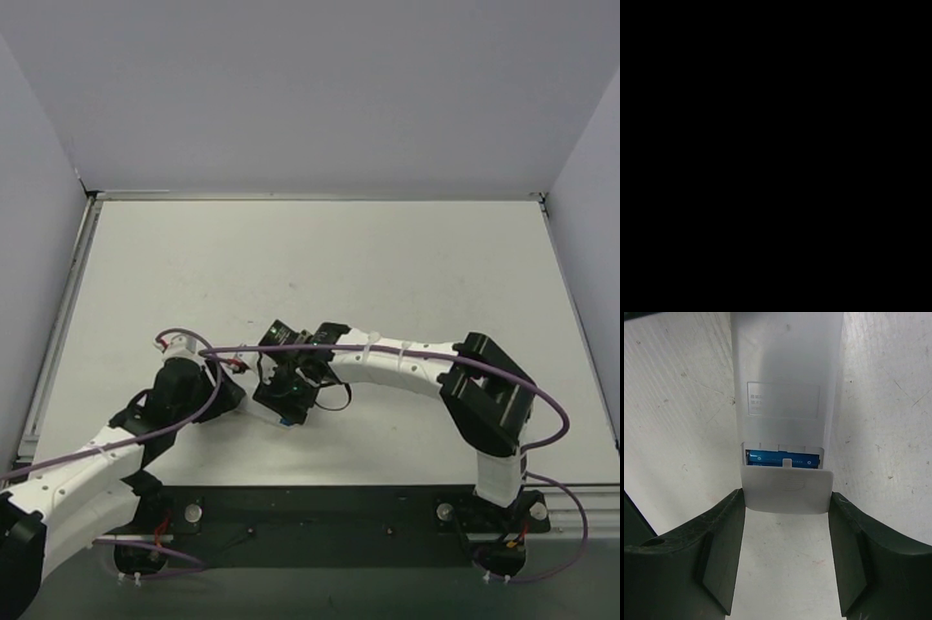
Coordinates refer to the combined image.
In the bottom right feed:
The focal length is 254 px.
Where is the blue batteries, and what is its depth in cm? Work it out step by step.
Position in the image: (780, 457)
Endpoints: (746, 457), (819, 461)
Span in pixels = sqrt((819 - 746)^2 + (461 - 457)^2) = 73 px
Physical span ≈ 4.4 cm
Depth = focal length * physical span / span in pixels = 254 * 4.4 / 73 = 15.3 cm
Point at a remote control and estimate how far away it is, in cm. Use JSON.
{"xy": [787, 383], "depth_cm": 13.0}
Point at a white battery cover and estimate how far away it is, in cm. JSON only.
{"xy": [788, 488], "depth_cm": 13.8}
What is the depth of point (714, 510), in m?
0.11
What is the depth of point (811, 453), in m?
0.15
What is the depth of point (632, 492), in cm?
19.6
